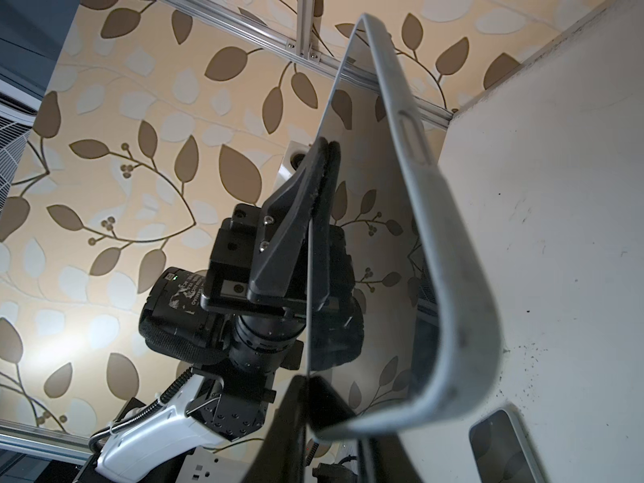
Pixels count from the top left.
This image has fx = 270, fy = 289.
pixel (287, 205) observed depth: 17cm
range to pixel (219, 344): 23cm
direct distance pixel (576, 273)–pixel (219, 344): 36cm
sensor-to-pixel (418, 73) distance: 63cm
